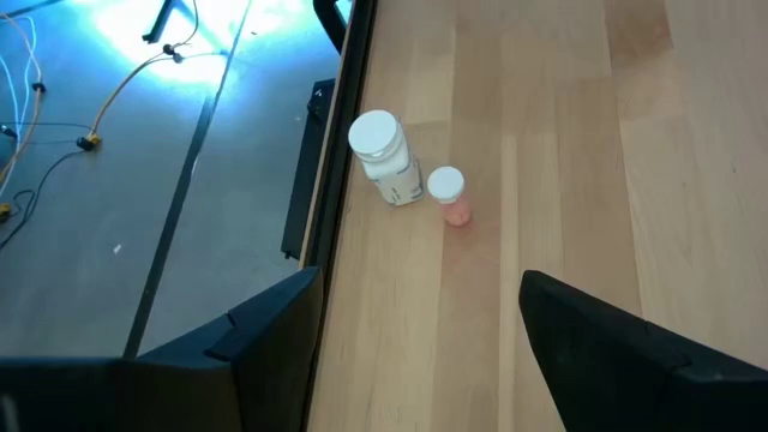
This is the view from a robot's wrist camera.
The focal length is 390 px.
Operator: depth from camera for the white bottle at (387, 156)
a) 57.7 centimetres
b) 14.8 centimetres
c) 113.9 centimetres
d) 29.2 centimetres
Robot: d
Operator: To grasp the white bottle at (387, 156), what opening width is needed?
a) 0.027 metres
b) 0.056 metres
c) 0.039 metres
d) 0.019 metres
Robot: c
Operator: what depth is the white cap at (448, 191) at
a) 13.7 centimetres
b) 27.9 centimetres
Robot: b
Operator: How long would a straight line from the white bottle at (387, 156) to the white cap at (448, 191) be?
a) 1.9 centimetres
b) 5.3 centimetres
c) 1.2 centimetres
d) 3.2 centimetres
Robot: b
